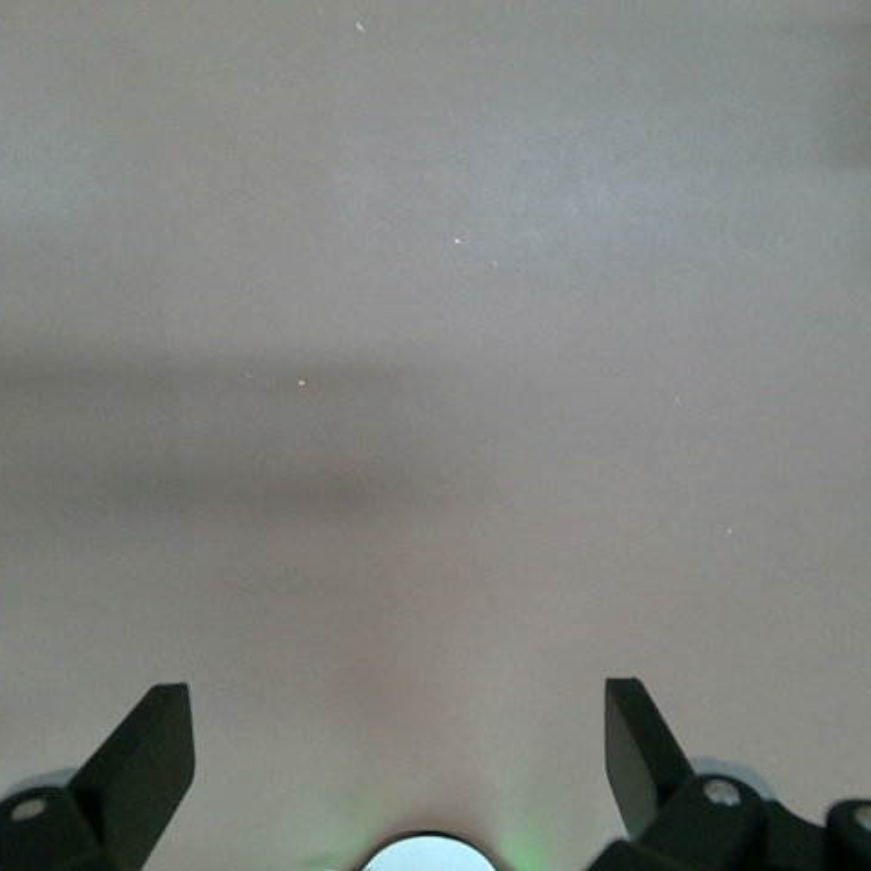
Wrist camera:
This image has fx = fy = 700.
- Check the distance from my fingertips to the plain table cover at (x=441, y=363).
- Approx. 43.5 cm
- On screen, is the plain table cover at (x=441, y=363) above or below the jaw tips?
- Above
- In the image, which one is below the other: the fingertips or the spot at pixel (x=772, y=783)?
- The spot at pixel (x=772, y=783)
